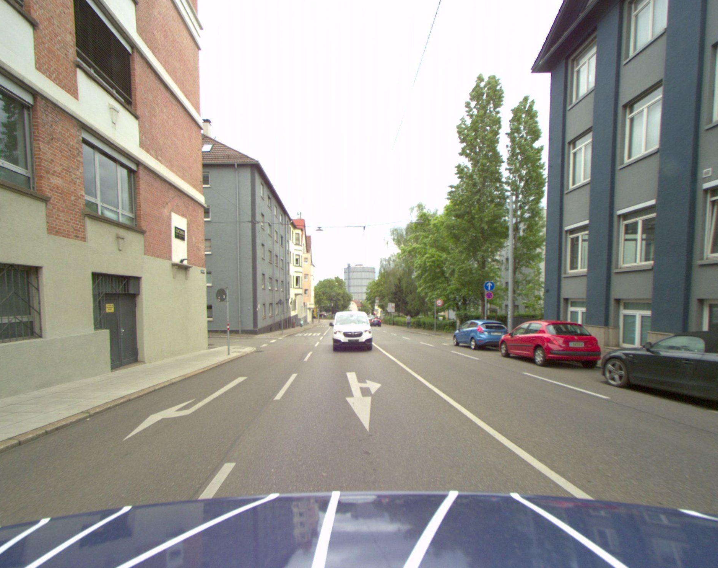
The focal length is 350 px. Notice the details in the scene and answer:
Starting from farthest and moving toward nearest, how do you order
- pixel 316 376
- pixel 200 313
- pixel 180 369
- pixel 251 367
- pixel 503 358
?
pixel 200 313
pixel 503 358
pixel 251 367
pixel 180 369
pixel 316 376

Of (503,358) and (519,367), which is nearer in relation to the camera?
(519,367)

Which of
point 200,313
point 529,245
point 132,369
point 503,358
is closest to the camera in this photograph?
point 132,369

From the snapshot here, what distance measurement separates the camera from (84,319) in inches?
333

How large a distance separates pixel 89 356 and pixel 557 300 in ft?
60.5

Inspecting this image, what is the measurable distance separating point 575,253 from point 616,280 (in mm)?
4036

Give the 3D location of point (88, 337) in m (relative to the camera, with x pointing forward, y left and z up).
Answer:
(8.54, 7.07, -1.40)

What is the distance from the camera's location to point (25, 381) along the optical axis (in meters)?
6.60

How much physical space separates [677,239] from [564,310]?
233 inches

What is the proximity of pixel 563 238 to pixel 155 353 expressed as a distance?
18.0 metres

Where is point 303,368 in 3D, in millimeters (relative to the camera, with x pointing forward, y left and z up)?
(11108, 1854, -2794)

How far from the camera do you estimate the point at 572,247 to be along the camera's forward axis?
55.0 feet

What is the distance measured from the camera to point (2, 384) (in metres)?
6.11

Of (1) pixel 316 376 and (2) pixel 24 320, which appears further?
(1) pixel 316 376

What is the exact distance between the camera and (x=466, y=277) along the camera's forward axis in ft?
93.1

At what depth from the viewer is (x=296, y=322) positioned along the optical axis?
159 feet

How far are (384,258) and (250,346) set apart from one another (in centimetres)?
6068

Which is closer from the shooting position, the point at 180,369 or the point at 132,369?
the point at 132,369

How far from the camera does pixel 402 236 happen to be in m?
50.3

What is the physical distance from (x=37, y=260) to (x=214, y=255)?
827 inches

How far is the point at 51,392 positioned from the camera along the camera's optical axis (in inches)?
284

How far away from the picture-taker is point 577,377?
1001 centimetres

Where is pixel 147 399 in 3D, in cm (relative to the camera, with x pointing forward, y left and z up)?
(726, 474, -258)
